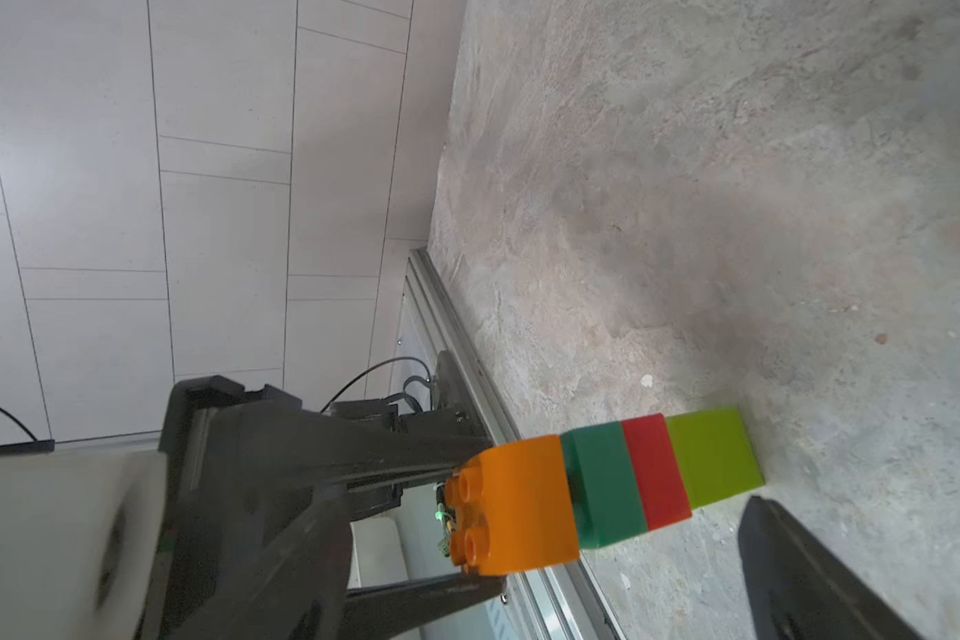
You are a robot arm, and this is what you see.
Along the approach axis only, how far from the fingertips to the lime-green block at column 714, row 454?
1: 6.0 inches
2: 2.8 inches
2
Does the lime-green block at column 714, row 454 appear on the left or right relative to the tool tip?
1: left
2: right
2
Approach-axis distance from fingertips to the orange cap at column 515, row 508, please.
1: 0.8 inches
2: 2.0 inches
3: 1.2 inches
3
